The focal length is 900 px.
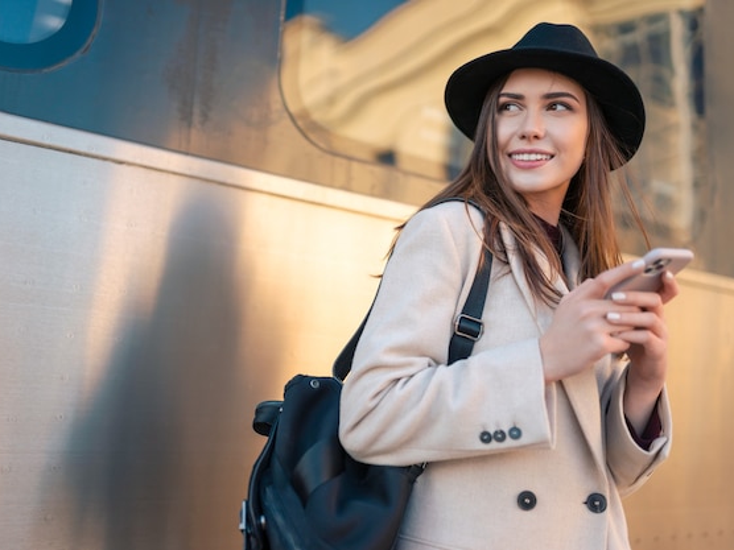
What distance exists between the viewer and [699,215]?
9.98 ft

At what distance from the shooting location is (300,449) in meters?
1.32

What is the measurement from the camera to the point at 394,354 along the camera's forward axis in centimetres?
123

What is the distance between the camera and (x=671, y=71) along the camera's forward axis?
305 centimetres

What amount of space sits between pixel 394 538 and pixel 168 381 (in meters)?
0.63

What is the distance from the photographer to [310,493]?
1.24 metres

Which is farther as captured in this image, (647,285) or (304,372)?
(304,372)

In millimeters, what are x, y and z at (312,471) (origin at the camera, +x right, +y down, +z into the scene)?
(-77, 275, 1262)

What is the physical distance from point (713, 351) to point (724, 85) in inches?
38.5

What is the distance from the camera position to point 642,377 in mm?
1416

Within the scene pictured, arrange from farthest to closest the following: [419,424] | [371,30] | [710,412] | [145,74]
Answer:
[710,412] → [371,30] → [145,74] → [419,424]

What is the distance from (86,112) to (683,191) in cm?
209

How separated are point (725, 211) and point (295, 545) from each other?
2.39m

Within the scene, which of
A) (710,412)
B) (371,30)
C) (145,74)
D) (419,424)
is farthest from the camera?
(710,412)

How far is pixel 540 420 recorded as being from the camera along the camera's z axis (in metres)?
1.18

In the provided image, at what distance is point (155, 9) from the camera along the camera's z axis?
5.76ft

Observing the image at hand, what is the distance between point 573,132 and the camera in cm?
145

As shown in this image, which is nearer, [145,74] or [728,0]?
[145,74]

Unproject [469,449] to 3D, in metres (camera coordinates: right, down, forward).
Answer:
(0.14, 0.23, 1.20)

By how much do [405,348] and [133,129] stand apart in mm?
764

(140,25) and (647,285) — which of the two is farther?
(140,25)

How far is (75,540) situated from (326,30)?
46.1 inches

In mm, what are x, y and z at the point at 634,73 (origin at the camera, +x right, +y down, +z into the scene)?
(850, -642, 2885)
